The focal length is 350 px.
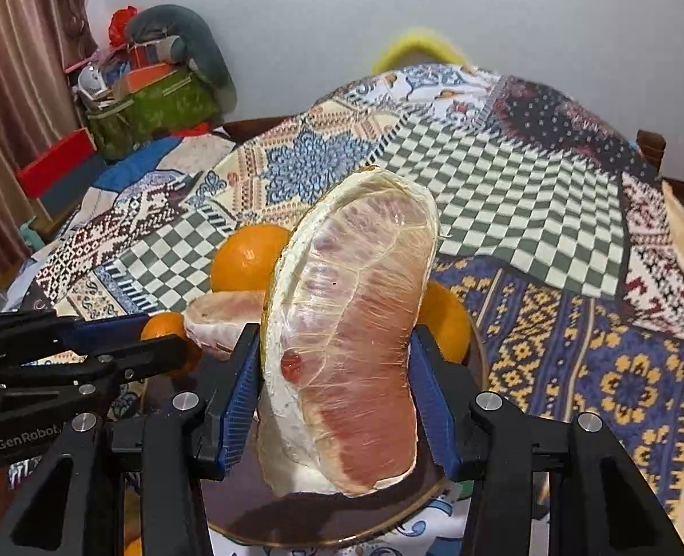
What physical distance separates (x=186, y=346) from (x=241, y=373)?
0.300 feet

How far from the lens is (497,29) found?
2.965 feet

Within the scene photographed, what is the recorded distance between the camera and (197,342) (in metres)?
0.158

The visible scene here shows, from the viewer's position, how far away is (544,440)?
65mm

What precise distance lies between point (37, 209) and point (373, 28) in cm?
131.8

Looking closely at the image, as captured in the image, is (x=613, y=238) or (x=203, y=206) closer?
(x=613, y=238)

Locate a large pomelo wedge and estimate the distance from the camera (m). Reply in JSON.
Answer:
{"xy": [350, 338], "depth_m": 0.106}

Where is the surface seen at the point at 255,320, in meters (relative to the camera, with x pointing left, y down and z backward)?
(0.038, 0.019, -0.154)

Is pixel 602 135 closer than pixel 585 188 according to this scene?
No

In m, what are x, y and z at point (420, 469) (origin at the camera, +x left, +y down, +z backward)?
(-0.034, 0.083, -0.135)

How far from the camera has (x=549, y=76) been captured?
94.8 cm

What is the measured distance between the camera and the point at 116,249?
32.0 centimetres

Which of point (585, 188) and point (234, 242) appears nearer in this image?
point (234, 242)

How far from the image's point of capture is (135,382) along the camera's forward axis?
0.665 ft

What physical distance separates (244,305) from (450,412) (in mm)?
117

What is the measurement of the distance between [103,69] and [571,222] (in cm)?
196.3

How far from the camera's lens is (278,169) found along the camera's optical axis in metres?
0.371

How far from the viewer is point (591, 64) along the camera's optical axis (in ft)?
2.749
